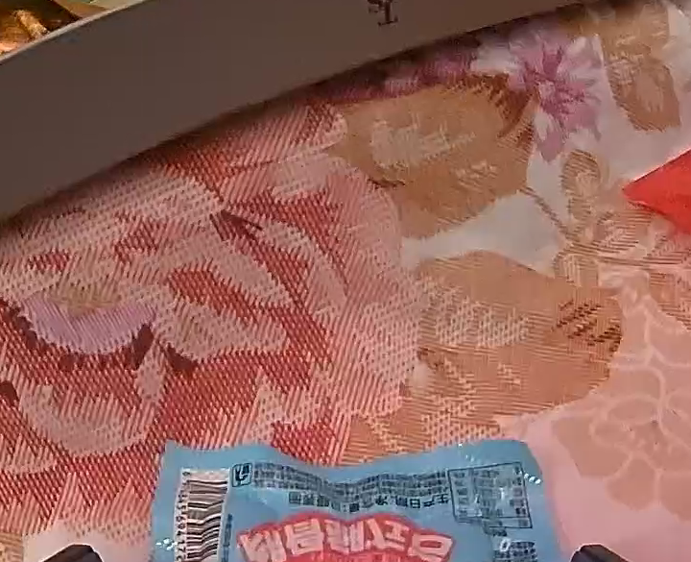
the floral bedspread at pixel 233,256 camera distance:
177 mm
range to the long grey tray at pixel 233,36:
154 mm
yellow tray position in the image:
Not in the image
